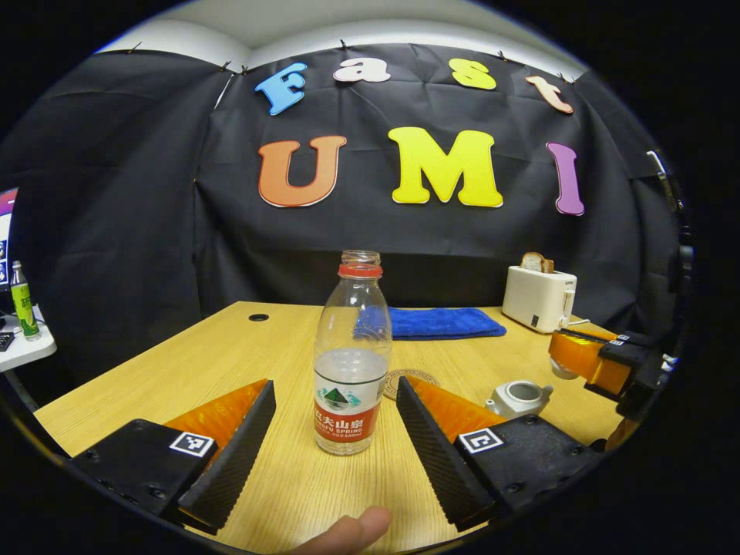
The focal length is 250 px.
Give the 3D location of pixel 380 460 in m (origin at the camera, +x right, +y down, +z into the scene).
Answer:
(0.016, 0.181, 0.160)

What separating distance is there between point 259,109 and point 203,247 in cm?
63.4

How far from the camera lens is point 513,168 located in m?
0.601

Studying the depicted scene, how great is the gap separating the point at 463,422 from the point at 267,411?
0.331ft

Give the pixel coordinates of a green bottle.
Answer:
(25, 302)

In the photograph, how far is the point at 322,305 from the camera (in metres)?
0.699

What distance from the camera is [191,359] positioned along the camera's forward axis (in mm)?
303

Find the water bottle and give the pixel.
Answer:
[351, 362]

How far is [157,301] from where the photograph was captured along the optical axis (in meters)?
0.539

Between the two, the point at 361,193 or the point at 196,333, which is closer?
the point at 196,333

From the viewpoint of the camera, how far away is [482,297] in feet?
2.235

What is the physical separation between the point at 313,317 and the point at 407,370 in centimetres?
31.5

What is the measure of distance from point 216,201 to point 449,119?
81.3 cm

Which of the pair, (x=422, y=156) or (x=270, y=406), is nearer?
(x=270, y=406)

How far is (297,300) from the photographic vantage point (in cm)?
70.1

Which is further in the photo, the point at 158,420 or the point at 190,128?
the point at 190,128

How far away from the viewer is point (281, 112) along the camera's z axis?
0.653 meters

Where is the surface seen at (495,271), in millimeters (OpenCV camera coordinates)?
(369, -21, 658)

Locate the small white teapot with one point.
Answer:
[518,397]

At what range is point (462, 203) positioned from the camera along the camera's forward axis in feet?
2.074
